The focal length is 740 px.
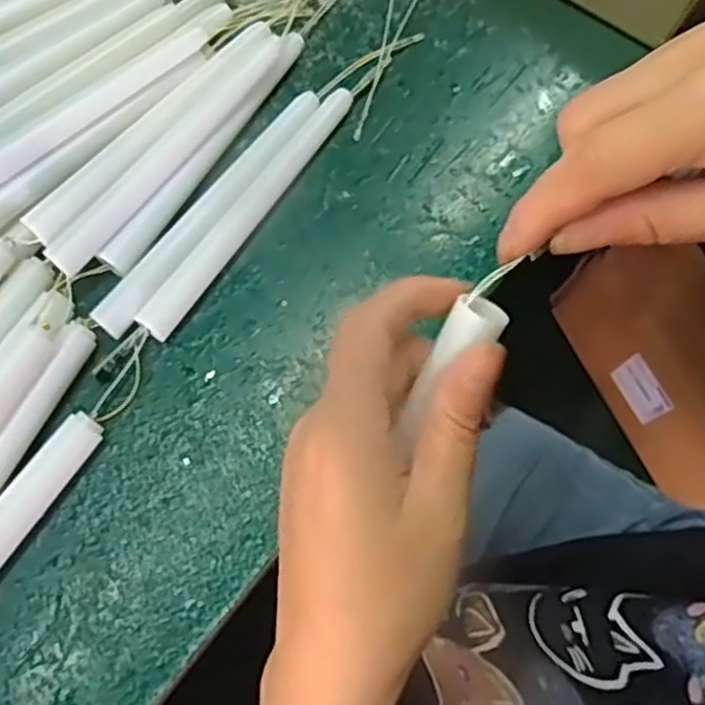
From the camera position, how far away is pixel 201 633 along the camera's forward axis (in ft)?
1.011

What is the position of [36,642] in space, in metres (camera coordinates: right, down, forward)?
(-0.131, 0.119, 0.306)

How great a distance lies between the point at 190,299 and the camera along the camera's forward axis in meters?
0.335

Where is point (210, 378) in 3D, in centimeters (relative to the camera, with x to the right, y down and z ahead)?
(-6.4, 1.1, 33.2)

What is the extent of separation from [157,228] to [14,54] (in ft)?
0.354

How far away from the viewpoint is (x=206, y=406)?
1.081 ft

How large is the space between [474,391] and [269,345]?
13.1 cm

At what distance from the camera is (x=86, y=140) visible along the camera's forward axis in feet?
1.064

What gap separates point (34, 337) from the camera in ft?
0.995

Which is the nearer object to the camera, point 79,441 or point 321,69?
point 79,441

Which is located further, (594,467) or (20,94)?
(594,467)

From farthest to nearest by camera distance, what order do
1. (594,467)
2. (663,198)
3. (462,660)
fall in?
(594,467) > (462,660) > (663,198)

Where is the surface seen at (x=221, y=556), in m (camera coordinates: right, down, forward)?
(-0.055, 0.085, 0.315)

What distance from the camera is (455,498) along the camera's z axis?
22.8 cm

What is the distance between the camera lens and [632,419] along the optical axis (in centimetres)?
107.6

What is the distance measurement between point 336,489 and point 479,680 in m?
0.232

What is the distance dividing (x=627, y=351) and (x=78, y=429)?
836 millimetres

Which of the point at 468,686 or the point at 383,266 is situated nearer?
the point at 383,266

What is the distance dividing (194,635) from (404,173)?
225 mm

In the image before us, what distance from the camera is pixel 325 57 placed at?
0.368 meters

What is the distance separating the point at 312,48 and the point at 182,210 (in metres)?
0.111

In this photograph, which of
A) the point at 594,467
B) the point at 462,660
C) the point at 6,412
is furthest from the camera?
the point at 594,467

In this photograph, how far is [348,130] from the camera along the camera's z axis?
14.08 inches
